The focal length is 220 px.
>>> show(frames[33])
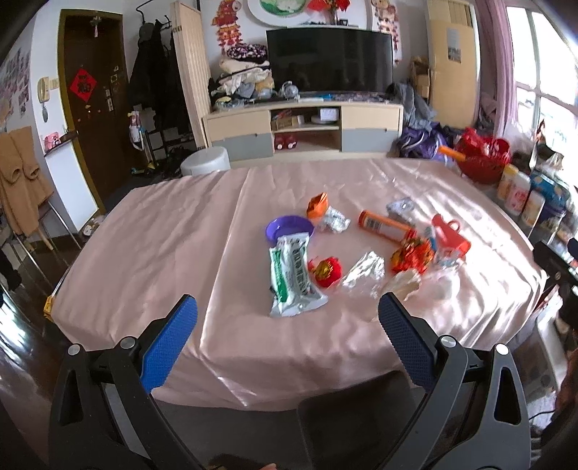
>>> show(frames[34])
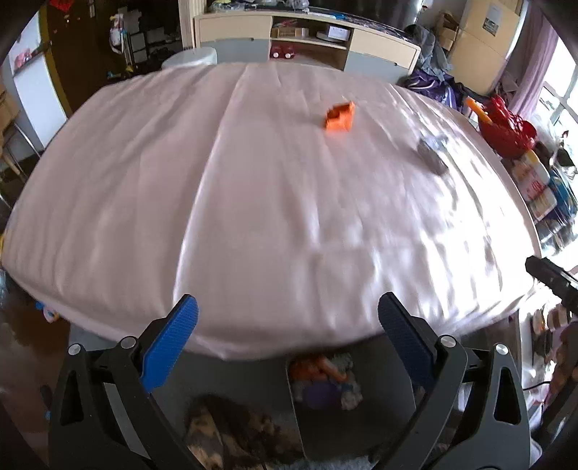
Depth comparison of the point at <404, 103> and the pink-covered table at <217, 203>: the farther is the point at <404, 103>.
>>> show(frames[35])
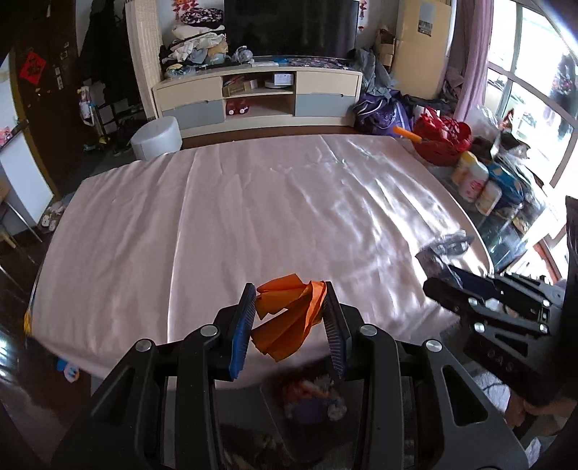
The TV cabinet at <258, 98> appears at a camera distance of 1479 mm.
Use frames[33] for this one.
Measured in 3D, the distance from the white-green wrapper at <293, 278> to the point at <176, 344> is 202 mm.
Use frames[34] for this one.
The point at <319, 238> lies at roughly 193 mm from the camera.
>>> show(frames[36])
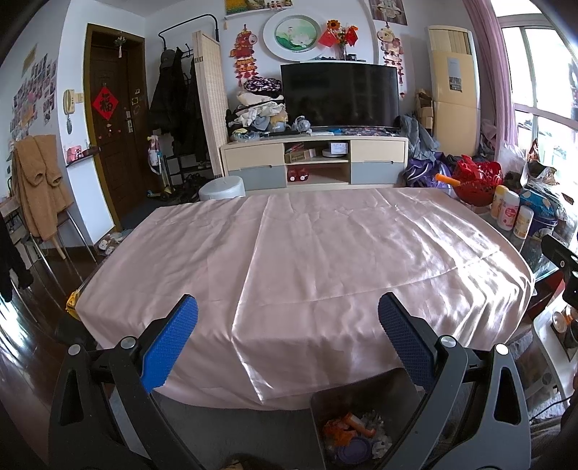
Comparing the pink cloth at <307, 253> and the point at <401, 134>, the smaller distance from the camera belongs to the pink cloth at <307, 253>.
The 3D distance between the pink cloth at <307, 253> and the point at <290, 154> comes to 1409 mm.
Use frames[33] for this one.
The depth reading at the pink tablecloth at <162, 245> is 368 mm.
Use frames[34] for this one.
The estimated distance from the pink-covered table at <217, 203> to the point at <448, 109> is 647 mm.
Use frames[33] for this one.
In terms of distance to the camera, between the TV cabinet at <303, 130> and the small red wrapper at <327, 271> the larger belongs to the TV cabinet.
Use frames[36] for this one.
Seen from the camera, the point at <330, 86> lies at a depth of 1653 mm.
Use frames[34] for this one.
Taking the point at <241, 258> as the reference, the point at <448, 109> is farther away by 257 mm.
